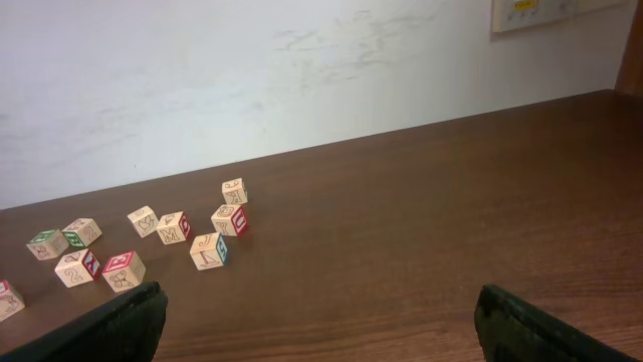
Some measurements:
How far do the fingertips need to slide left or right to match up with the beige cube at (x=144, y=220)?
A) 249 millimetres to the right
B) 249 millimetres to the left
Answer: B
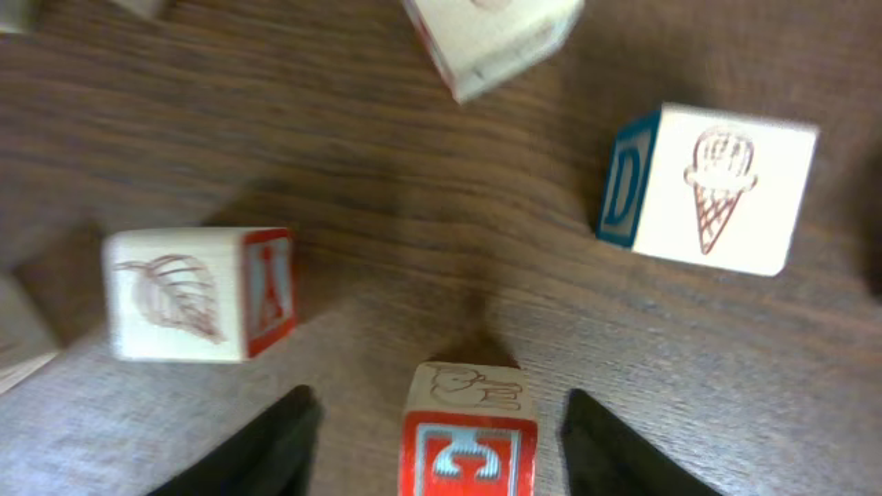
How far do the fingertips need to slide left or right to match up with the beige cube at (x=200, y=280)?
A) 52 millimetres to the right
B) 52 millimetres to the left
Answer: B
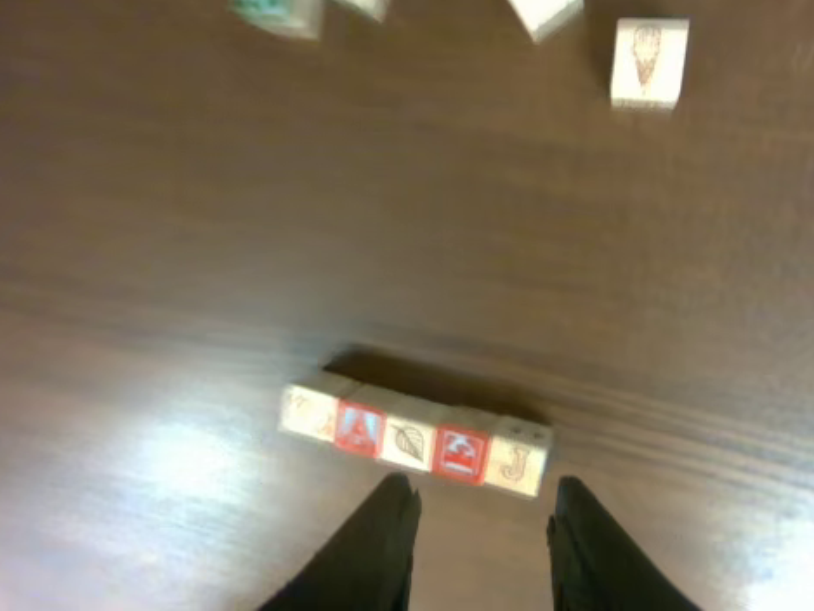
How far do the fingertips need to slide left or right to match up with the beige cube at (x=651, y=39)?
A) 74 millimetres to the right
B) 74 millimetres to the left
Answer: A
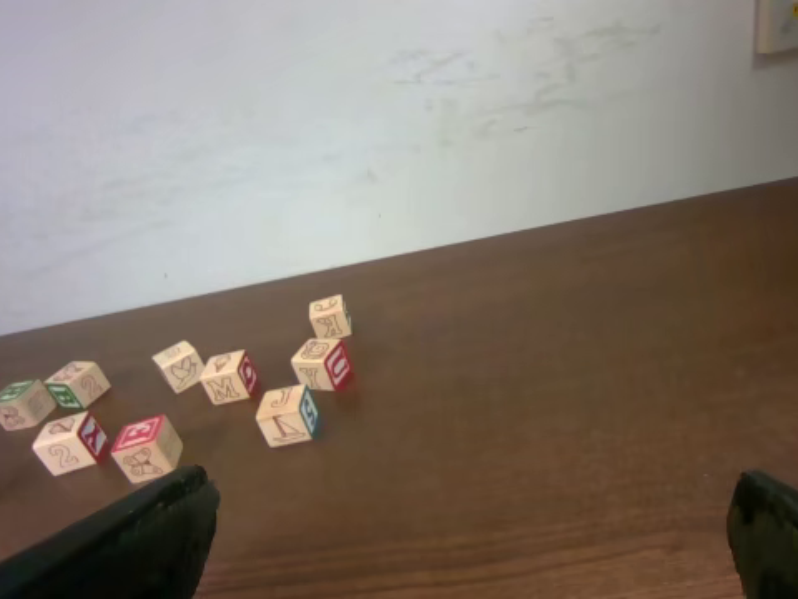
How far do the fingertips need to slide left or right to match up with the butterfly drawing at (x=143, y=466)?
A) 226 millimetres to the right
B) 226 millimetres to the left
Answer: B
